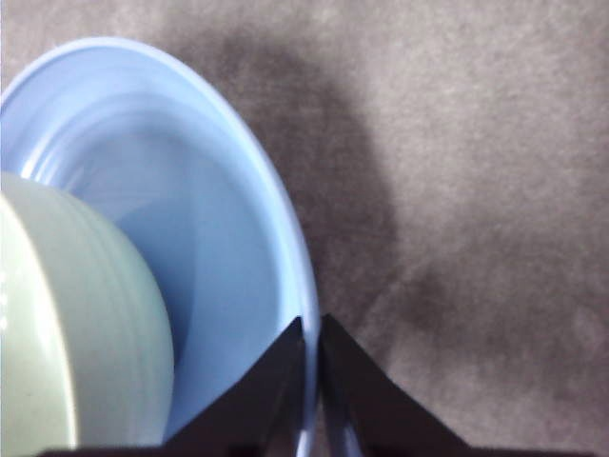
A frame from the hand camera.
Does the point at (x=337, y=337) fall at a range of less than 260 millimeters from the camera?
yes
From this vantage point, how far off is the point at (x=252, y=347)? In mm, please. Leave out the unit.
140
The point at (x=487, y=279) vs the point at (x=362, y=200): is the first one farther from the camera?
no
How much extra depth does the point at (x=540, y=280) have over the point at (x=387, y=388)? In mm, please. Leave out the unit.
31
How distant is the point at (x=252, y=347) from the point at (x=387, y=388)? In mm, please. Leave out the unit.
68
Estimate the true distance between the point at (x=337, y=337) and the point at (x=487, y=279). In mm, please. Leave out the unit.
47
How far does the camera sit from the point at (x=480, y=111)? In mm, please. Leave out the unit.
125
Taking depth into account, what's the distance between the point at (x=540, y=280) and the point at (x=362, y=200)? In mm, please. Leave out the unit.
57
